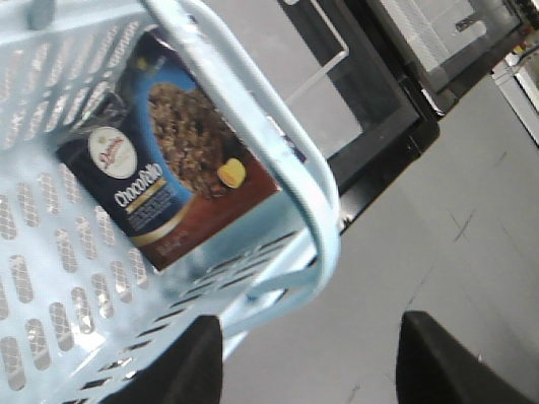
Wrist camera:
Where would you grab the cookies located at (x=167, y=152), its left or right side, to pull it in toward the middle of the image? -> Right.
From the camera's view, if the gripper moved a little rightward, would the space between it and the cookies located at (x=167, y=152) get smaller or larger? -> Larger.
